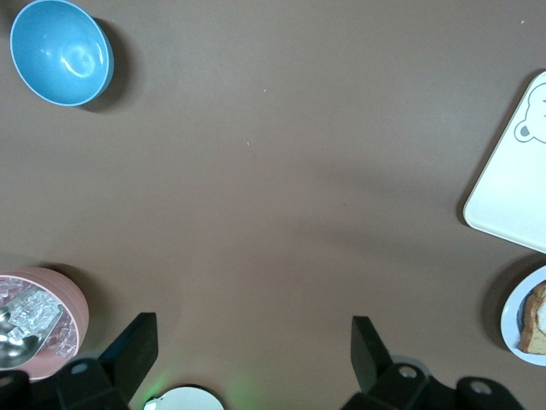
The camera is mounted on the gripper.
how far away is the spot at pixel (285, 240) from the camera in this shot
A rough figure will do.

58 cm

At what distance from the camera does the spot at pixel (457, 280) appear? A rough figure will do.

60 cm

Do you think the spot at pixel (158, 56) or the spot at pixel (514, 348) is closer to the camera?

The spot at pixel (158, 56)

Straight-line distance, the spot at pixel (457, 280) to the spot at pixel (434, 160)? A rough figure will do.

23 cm

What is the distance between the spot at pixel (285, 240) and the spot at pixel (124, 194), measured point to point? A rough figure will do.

29 cm

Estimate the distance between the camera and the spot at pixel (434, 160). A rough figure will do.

54 cm

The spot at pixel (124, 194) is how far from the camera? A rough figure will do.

56 cm

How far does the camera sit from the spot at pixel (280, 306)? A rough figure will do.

62 cm

